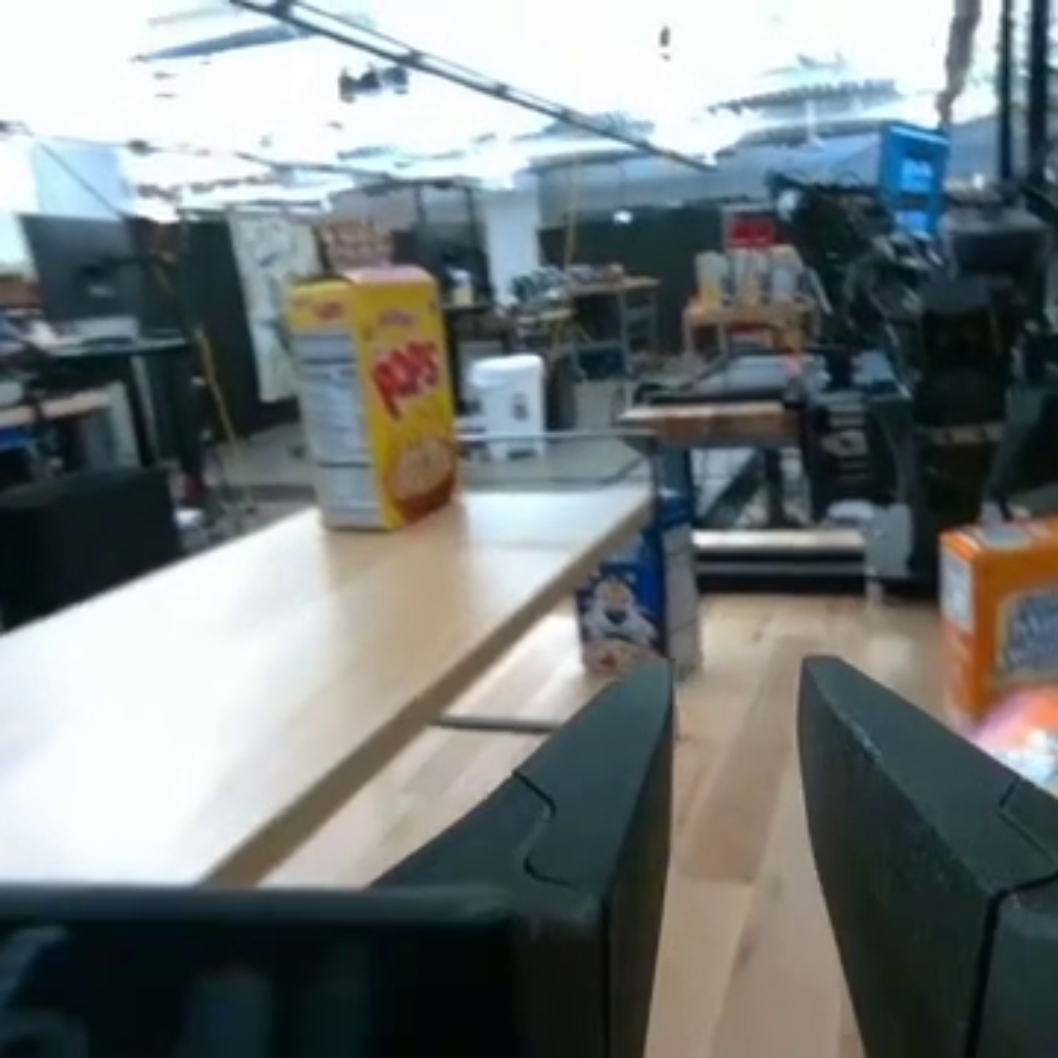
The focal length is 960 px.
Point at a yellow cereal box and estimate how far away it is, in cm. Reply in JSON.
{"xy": [362, 318], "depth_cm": 45.1}
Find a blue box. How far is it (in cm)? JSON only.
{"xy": [636, 601], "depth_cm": 61.2}
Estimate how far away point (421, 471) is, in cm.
49.4
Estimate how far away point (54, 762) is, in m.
0.257
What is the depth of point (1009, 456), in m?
0.506
